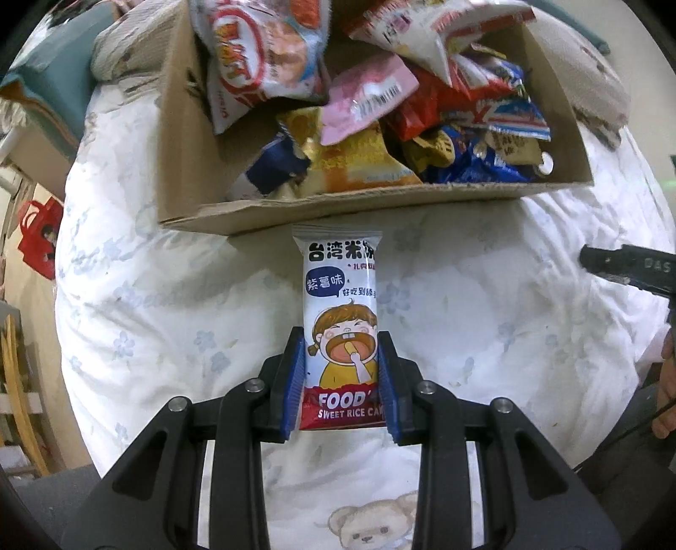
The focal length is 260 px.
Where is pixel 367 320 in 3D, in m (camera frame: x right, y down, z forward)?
(0.012, 0.021, 0.111)

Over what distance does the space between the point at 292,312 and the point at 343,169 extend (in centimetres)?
9.2

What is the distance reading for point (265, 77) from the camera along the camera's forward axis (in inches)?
4.81

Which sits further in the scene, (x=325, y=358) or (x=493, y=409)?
(x=325, y=358)

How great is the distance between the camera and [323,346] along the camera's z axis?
0.11 metres

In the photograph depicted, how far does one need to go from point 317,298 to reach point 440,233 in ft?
0.39

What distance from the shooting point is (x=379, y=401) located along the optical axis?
10.2cm

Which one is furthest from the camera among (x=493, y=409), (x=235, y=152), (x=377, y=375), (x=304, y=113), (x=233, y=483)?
(x=235, y=152)

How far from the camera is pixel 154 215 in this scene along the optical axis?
18.0 cm

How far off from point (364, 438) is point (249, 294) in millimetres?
120

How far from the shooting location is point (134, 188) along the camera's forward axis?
0.610 ft

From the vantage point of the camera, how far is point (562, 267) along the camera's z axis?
0.18 metres

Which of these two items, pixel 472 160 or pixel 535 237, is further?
pixel 535 237

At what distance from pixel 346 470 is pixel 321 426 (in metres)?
0.07

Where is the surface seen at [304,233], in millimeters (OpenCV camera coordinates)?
(-17, -18, 123)

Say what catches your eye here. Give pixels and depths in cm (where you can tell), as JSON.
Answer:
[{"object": "cardboard box", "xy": [237, 211], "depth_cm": 8.9}, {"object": "red bag", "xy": [38, 236]}, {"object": "white flowered sheet", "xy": [485, 317], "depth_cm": 17.0}, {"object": "white rice cake packet", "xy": [341, 321], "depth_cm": 11.0}]

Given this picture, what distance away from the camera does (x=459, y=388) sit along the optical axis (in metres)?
0.15

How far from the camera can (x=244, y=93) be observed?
0.13 metres
